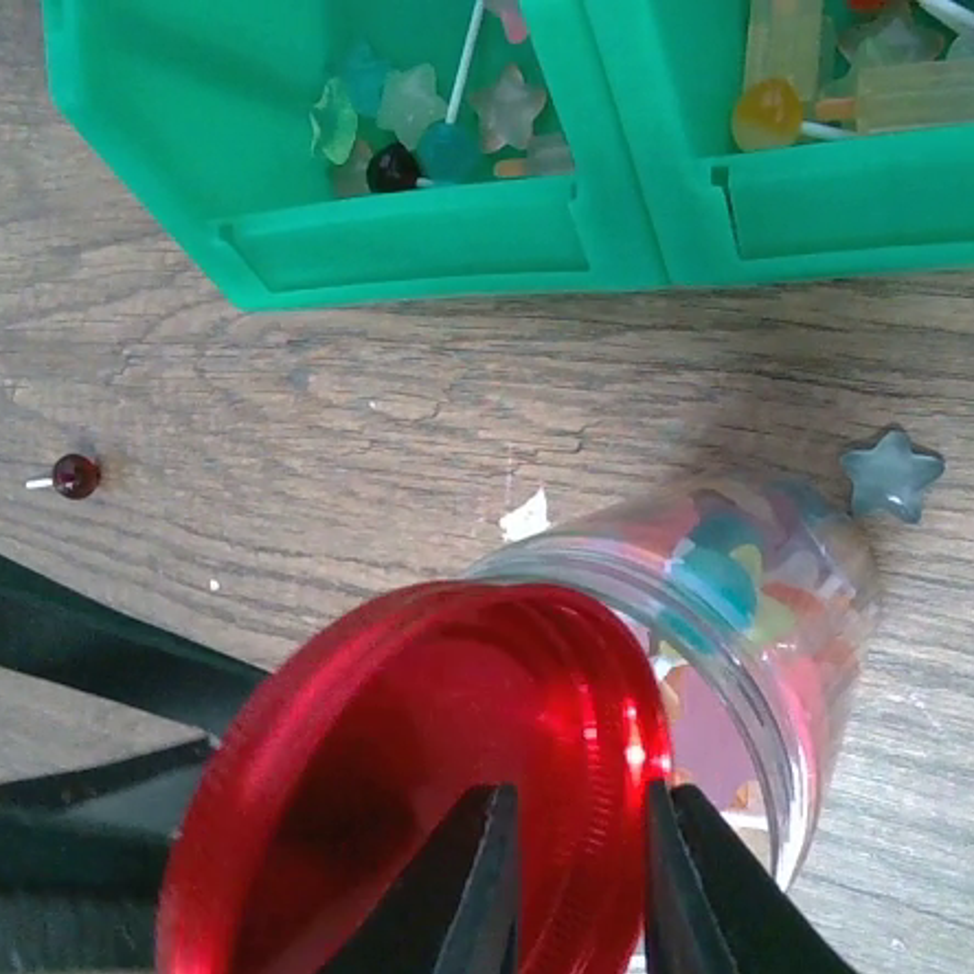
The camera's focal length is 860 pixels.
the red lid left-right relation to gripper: left
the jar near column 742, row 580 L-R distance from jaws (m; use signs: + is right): 0.024
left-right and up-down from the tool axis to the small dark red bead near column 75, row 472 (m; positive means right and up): [-0.175, -0.037]
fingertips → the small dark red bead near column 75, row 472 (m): 0.270
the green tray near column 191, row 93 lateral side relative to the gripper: left
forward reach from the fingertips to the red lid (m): 0.011
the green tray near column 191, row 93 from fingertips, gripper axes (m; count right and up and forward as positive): [-0.091, 0.079, 0.150]
